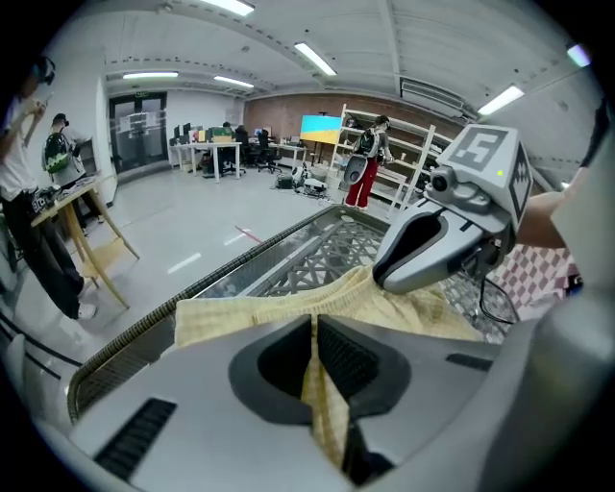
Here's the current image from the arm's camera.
Prompt: Depth check: which is nearer the camera, the point at (186, 160) or the point at (242, 199)? Tell me briefly.
Response: The point at (242, 199) is closest.

Prompt: Depth estimate for the point at (271, 190), please. Round it. Tell me briefly.
Response: Roughly 8 feet.

Prompt: Tell me the distance between the camera and the point at (404, 194). Round it. Tell me briefly.
Response: Somewhere near 10 feet.

Prompt: Could you estimate how far the point at (232, 218) is from the camera? Round it. Tell me briefly.
Response: I'd say 5 feet.

